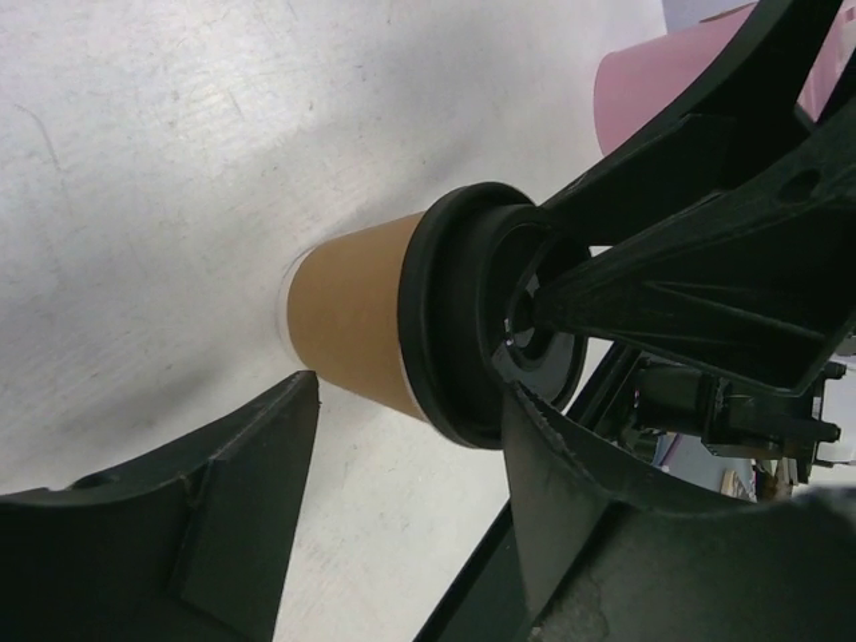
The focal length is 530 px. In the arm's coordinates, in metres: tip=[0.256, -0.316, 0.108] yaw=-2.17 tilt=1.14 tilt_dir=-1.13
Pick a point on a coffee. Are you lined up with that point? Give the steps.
Coffee: pixel (351, 314)
Spot straight below the gripper: (247, 370)
Error right in the image ≈ 0.007 m
Error up in the image ≈ 0.020 m
Image right, in the arm's axes = (cos(yaw), sin(yaw)) = (cos(-2.17), sin(-2.17)) = (-0.564, -0.826)
Image up, in the arm's axes = (-sin(yaw), cos(yaw)) = (0.826, -0.564)
Move = error right × image right + error up × image up = 0.007 × (-0.564, -0.826) + 0.020 × (0.826, -0.564) = (0.013, -0.017) m
Target = tip + move = (0.256, -0.316) + (0.013, -0.017) = (0.269, -0.333) m
Distance to move = √(0.013² + (-0.017)²) = 0.021 m
Lined up (within 0.02 m)? 0.021 ≥ 0.02, so no
